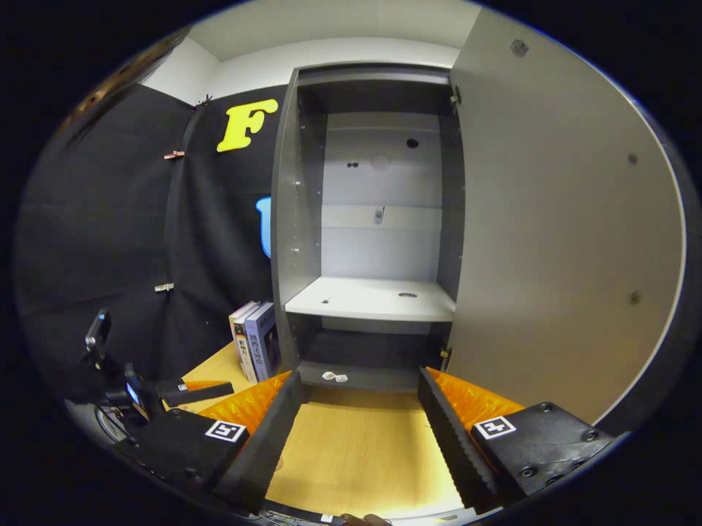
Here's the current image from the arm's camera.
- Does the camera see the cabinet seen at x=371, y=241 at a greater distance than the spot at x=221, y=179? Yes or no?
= no
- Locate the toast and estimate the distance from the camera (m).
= not in the image
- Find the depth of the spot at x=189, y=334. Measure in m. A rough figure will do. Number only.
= 0.91
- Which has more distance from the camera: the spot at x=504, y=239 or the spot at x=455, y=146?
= spot at x=455, y=146
